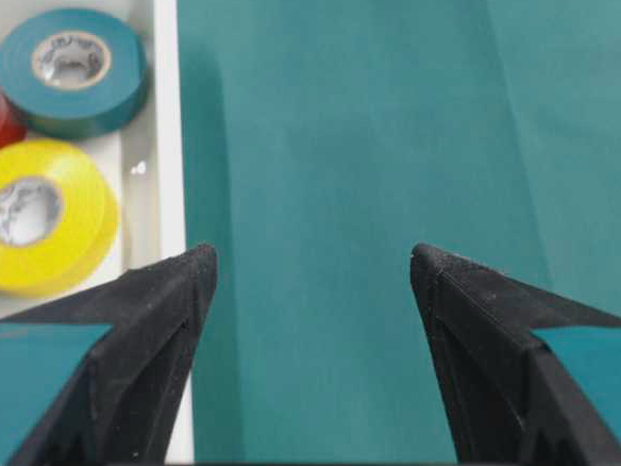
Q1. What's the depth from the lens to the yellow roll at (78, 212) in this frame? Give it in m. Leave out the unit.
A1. 0.299

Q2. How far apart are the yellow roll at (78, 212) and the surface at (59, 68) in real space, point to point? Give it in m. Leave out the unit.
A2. 0.086

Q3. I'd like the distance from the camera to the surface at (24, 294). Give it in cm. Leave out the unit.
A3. 30.1

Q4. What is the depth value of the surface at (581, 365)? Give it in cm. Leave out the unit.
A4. 9.2

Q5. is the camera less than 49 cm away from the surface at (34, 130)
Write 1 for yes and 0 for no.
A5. 1

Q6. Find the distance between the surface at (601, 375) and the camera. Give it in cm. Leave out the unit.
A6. 9.1

